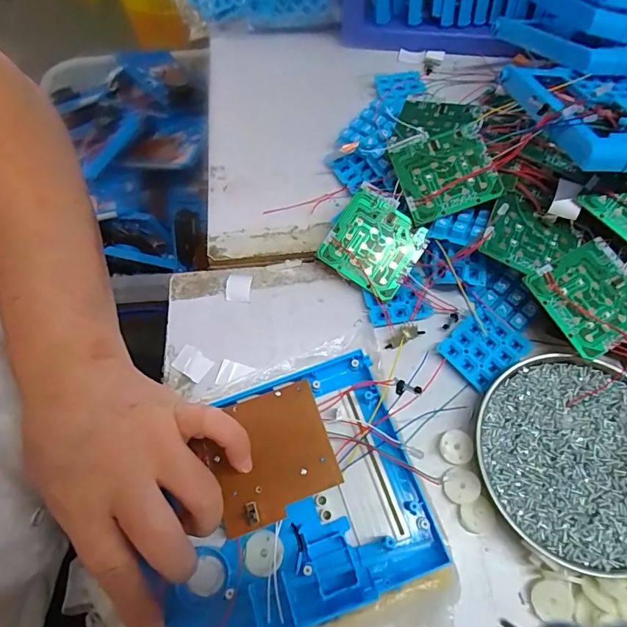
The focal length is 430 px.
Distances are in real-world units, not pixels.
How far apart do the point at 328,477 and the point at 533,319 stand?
0.677 feet

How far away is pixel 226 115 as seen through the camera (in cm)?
59.0

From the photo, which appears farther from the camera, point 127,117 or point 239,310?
point 127,117

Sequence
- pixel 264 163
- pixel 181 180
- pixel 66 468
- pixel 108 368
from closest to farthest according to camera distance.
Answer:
pixel 66 468 < pixel 108 368 < pixel 264 163 < pixel 181 180

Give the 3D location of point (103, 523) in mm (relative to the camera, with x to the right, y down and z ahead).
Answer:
(-102, 103, 213)

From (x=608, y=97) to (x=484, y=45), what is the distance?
0.213m

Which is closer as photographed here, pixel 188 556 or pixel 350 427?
pixel 188 556

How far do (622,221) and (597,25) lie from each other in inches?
6.49

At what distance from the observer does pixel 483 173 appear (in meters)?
0.339

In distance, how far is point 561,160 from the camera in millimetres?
328

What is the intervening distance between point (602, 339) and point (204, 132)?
75.6cm

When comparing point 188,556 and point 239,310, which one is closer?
point 188,556

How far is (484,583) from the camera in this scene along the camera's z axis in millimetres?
271

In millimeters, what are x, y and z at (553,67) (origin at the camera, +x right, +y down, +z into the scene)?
(201, -205, 359)

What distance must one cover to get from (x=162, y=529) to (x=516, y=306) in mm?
291

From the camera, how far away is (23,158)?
0.930ft

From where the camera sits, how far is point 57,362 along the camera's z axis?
24.8 centimetres

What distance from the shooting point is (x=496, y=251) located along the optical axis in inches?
12.60

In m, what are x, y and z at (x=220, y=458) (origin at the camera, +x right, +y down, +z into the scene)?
(-0.057, 0.089, 0.267)

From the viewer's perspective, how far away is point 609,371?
30.7 cm

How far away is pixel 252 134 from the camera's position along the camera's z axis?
0.599 metres

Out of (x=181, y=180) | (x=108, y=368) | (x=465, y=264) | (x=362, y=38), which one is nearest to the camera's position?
(x=108, y=368)

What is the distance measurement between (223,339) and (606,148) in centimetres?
30.3
